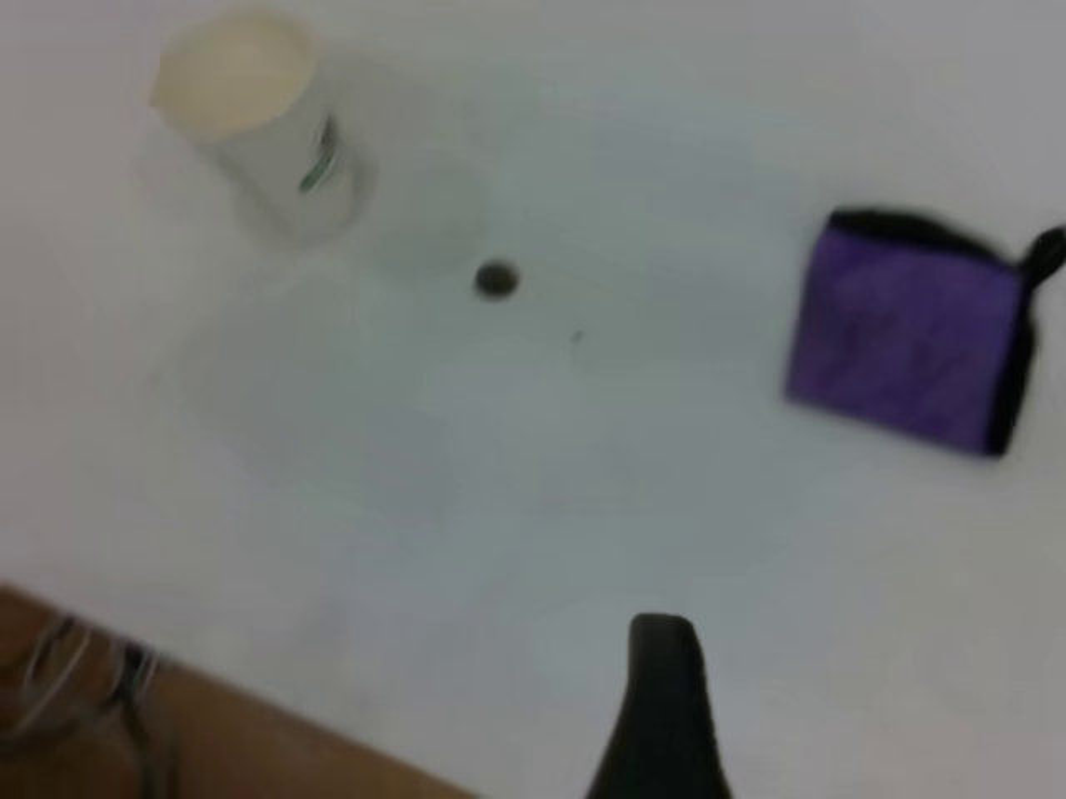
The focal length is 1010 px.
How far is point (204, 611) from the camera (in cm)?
52.0
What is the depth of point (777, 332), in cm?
53.9
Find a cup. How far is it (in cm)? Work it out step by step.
Location: (239, 84)
Edge pixels: (221, 171), (319, 73)
Size in pixels = sqrt((319 - 221)**2 + (171 - 73)**2) = 139 px
Actual size ~ 7.0 cm
Distance from the camera = focal length * actual size / size in pixels = 1010 * 7.0 / 139 = 50.9 cm
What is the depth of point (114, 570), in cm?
53.5
